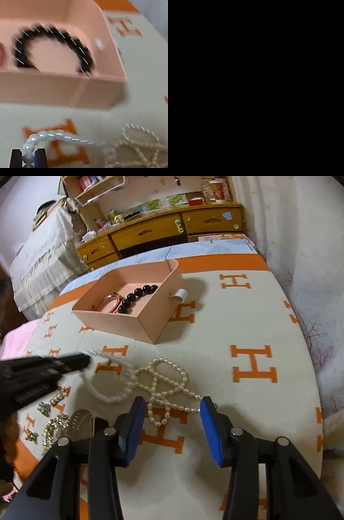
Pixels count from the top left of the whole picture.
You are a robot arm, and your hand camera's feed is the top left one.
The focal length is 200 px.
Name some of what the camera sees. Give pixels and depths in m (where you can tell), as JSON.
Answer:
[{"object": "white bead strand", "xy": [48, 137]}, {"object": "black bead bracelet", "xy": [52, 50]}, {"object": "pink box", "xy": [25, 88], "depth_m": 0.152}]

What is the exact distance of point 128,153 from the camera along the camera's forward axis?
0.175 m

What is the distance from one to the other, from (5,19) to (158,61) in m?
0.218

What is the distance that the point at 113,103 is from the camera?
0.665ft

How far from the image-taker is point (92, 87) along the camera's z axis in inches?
6.30

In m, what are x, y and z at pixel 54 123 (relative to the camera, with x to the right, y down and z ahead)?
(-0.026, 0.035, 0.169)

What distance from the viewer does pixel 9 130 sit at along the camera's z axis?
152mm

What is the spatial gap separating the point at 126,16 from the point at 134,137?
8.58 inches

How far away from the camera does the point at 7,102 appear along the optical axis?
165mm

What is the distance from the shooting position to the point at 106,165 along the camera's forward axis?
161mm

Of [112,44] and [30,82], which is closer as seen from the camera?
[30,82]

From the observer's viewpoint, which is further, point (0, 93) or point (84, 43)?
point (84, 43)

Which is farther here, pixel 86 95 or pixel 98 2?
pixel 98 2

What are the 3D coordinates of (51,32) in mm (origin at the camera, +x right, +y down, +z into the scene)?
(-35, -61, 223)

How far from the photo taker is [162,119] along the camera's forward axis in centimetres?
21.2

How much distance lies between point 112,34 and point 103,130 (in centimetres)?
15.1

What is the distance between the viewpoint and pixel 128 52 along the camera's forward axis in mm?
262

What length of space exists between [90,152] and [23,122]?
6.4 cm
